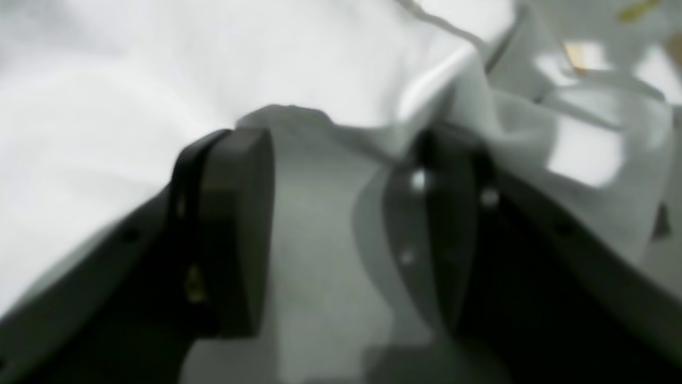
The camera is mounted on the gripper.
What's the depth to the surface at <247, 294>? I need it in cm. 9.1 cm.
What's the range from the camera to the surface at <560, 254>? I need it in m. 0.072 m.
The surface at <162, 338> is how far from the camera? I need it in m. 0.082 m.
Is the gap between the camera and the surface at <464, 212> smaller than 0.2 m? Yes.
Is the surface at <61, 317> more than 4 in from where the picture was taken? No.
